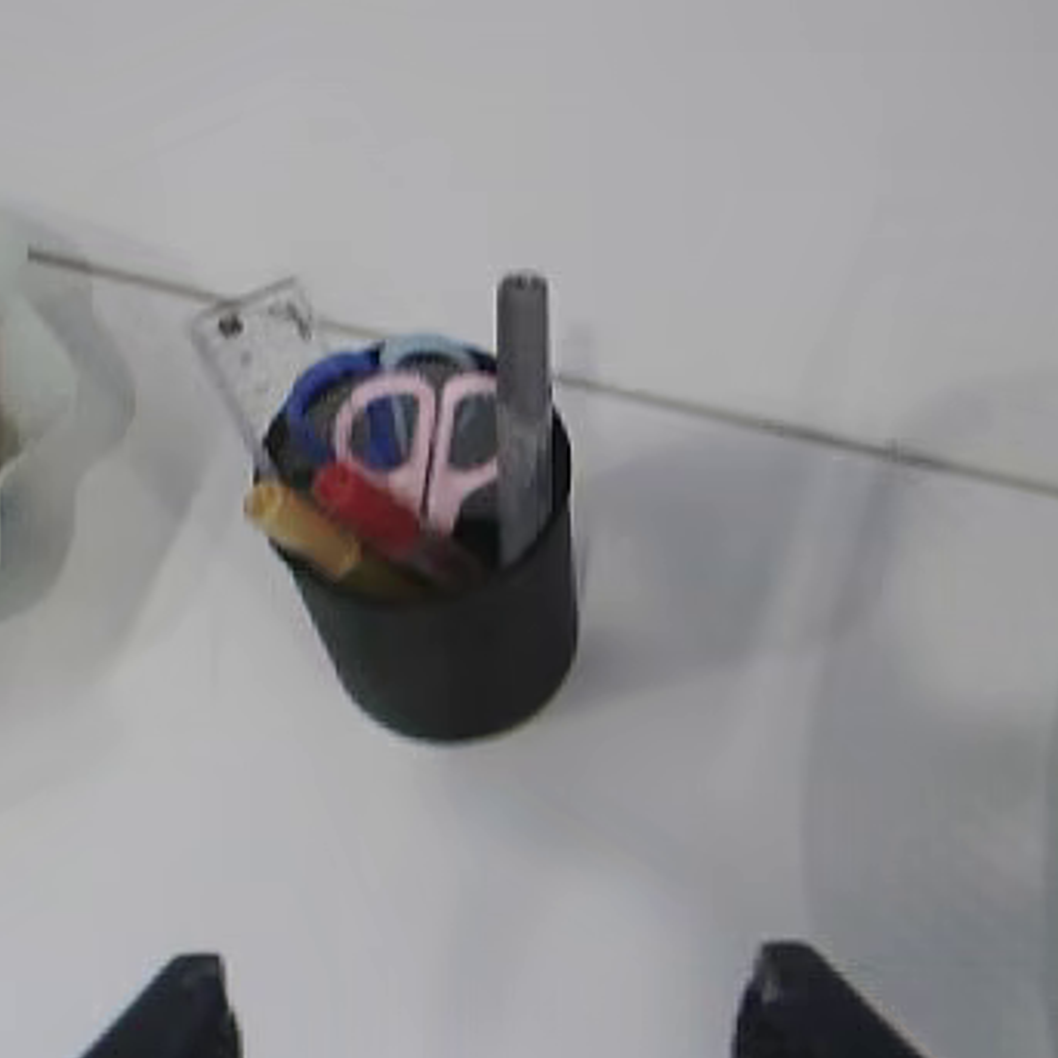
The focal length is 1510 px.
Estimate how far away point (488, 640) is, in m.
0.40
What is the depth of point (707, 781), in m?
0.46
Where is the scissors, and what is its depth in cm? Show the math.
Location: (421, 479)
Endpoints: (414, 374), (414, 510)
Span in the image = 510 - 374 = 136 px
Actual span ~ 3.6 cm
Depth = focal length * actual span / span in the image = 1510 * 3.6 / 136 = 40.0 cm
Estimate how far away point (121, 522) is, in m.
0.51
